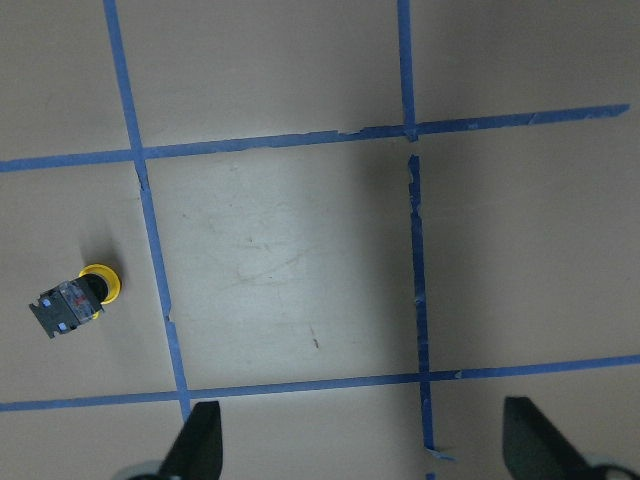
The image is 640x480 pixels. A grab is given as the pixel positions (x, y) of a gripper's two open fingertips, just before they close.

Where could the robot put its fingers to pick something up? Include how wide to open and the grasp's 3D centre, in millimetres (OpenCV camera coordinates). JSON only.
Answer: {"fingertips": [[61, 264], [104, 323]], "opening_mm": 58, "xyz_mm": [-195, 43, 377]}

